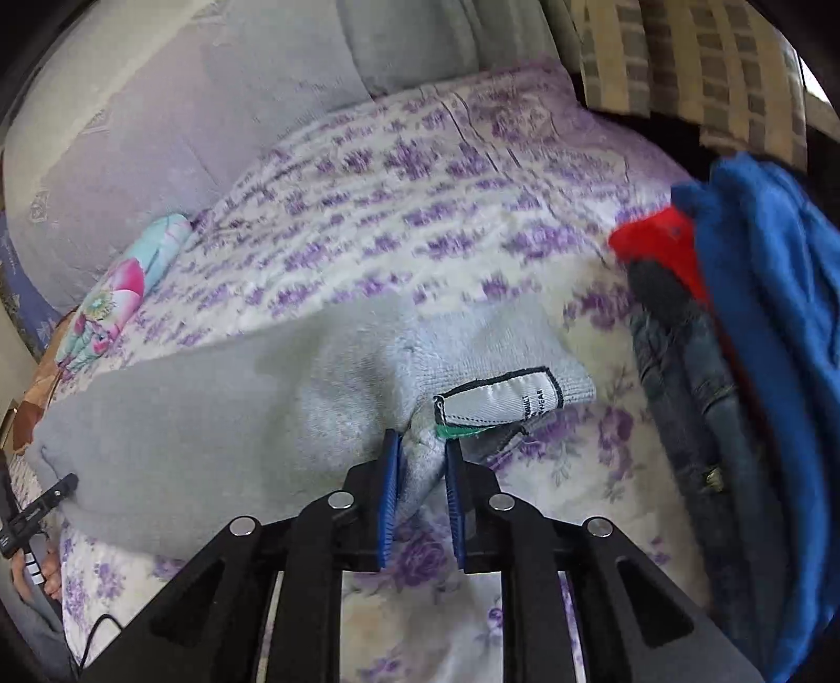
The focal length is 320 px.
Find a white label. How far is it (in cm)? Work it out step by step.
Pixel: (523, 397)
Edge pixels: (493, 380), (502, 424)
Apparent span = √((502 − 493)² + (424 − 380)²) = 45 px
Real span ≈ 1.5 cm
Distance = focal length × real span / apparent span = 320 × 1.5 / 45 = 10.7 cm
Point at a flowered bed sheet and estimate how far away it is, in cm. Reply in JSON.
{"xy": [482, 188], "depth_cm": 36.8}
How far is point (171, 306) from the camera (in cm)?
44.2
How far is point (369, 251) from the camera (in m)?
0.318
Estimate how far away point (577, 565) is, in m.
0.058
